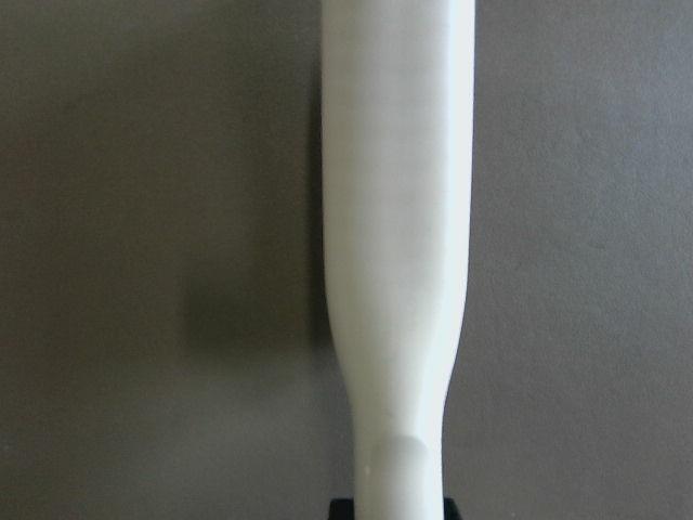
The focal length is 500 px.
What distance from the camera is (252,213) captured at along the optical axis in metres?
0.195

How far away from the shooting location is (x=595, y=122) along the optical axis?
195 mm

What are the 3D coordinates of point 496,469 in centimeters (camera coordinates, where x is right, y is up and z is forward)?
(5.9, -8.4, 20.0)

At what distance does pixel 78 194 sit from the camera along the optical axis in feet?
0.635

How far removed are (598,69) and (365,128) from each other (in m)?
0.120

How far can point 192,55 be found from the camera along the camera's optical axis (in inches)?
7.54

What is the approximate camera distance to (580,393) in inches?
7.84

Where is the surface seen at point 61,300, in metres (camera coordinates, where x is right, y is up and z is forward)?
(-0.112, -0.017, 0.195)

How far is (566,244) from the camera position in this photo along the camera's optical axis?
7.74 inches

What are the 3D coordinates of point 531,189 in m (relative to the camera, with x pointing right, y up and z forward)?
(0.072, 0.027, 0.195)

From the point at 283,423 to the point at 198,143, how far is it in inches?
4.50

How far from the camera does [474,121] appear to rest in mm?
194

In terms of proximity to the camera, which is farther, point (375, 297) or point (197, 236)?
point (197, 236)

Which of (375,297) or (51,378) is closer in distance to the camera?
(375,297)

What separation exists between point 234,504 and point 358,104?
16.2 cm

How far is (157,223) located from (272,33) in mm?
86

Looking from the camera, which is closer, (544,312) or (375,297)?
(375,297)

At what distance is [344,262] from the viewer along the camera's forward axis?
130 mm

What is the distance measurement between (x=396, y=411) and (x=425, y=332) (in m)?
0.020

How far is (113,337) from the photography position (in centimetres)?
19.6
